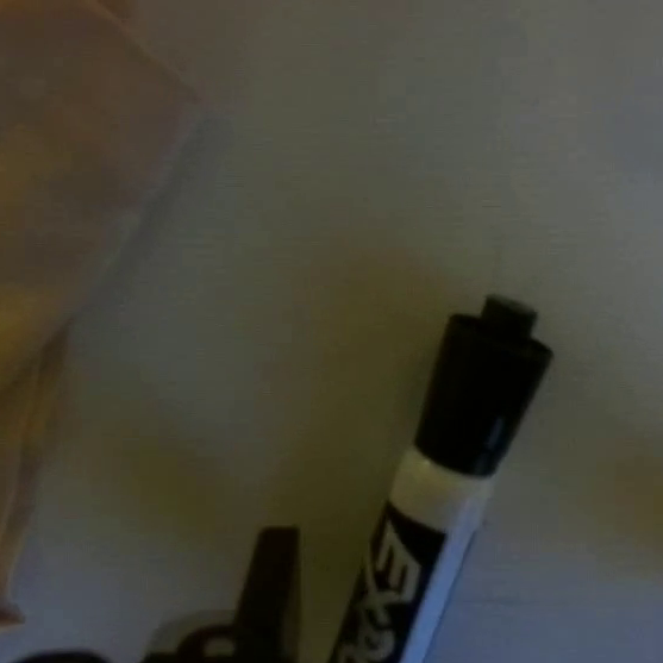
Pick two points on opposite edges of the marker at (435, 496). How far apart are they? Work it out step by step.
Actual size: about 1.8 cm
Opposite edges: (392, 481), (482, 513)
Size in the image = sqrt((482 - 392)^2 + (513 - 481)^2) = 96 px
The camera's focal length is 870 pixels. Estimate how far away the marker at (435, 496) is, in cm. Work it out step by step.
Distance from the camera = focal length * actual size / size in the image = 870 * 1.8 / 96 = 16.3 cm
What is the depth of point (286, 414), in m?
0.166
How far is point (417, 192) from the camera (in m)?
0.150
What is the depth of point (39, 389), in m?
0.164
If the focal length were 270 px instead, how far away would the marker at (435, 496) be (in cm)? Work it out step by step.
Distance from the camera = focal length * actual size / size in the image = 270 * 1.8 / 96 = 5.1 cm
